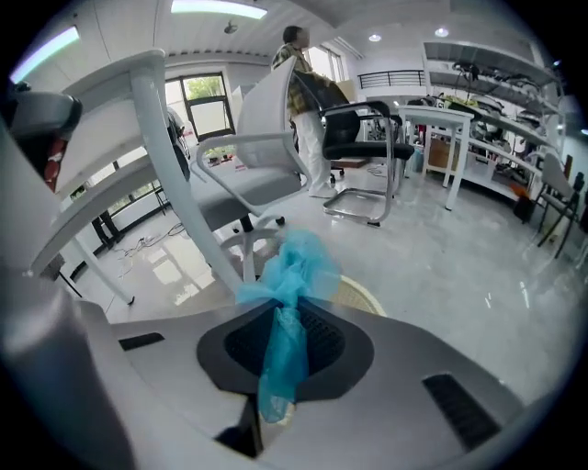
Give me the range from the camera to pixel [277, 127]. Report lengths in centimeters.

39.3 centimeters

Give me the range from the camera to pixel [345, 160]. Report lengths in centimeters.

216.1 centimeters

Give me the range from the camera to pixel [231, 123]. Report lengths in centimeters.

268.6 centimeters

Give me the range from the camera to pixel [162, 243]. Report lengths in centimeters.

111.1 centimeters

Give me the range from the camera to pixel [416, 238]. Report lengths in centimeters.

63.8 centimeters

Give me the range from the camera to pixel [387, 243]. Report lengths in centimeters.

65.4 centimeters

